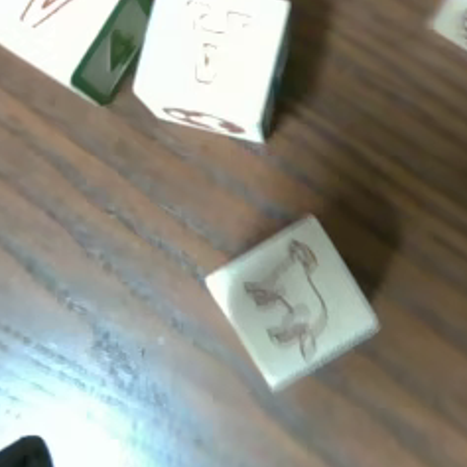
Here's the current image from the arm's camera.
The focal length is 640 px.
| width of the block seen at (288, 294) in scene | 29 mm |
